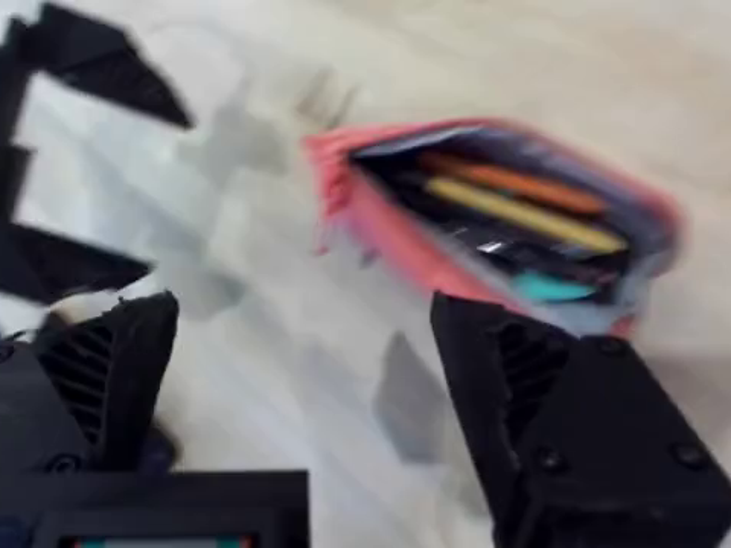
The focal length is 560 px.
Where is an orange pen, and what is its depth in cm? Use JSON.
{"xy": [545, 191], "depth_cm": 33.6}
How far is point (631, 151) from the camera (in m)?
0.348
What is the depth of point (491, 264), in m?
0.344
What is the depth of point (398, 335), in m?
0.399
